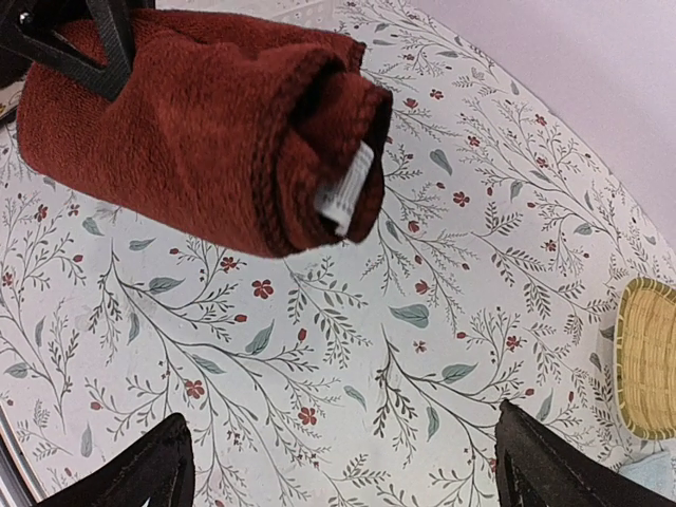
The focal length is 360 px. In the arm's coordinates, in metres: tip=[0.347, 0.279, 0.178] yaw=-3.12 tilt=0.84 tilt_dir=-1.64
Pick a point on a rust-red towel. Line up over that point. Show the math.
Rust-red towel: pixel (240, 113)
Spot straight below the gripper: (321, 410)
Error right in the image ≈ -0.026 m
Error up in the image ≈ 0.072 m
Image right, in the arm's axes = (cos(yaw), sin(yaw)) = (cos(-3.12), sin(-3.12)) = (-1.000, -0.022)
Image up, in the arm's axes = (-sin(yaw), cos(yaw)) = (0.022, -1.000)
Move = error right × image right + error up × image up = -0.026 × (-1.000, -0.022) + 0.072 × (0.022, -1.000) = (0.028, -0.071) m
Goal = tip + move = (0.347, 0.279) + (0.028, -0.071) = (0.375, 0.208) m
Length of the move = √(0.028² + (-0.071)²) = 0.076 m
Lined up before the move (within 0.02 m)? 0.076 ≥ 0.02, so no
